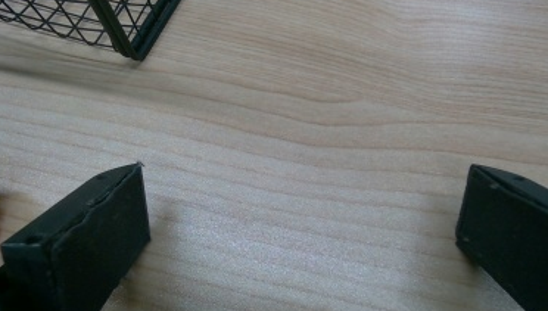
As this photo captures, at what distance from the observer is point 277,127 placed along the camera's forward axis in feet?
0.372

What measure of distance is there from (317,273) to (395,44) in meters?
0.095

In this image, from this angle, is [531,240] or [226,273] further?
[226,273]

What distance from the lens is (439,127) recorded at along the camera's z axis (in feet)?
0.370

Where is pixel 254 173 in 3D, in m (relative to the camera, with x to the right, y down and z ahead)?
(-0.007, 0.006, 0.106)

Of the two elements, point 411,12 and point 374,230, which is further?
point 411,12

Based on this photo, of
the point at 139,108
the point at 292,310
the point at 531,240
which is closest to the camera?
the point at 531,240

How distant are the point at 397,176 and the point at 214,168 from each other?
0.197 feet

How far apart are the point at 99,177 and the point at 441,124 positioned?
4.28 inches

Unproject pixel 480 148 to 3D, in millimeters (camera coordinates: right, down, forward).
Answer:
(71, -3, 109)

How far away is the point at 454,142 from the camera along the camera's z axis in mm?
110

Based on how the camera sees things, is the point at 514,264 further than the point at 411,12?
No

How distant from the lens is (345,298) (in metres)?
0.089

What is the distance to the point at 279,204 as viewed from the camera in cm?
10.1

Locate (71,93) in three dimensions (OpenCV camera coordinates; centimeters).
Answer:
(-7.7, -2.4, 12.1)

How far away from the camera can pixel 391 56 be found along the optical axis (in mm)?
127

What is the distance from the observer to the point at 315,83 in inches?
4.80

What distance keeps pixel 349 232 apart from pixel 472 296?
37mm

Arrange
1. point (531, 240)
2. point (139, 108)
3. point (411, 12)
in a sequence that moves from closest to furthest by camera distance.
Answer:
1. point (531, 240)
2. point (139, 108)
3. point (411, 12)

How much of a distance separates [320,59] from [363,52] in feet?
0.059

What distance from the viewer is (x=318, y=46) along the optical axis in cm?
13.0

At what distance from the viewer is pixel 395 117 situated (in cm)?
11.5

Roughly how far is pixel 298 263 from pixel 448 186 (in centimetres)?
5.5
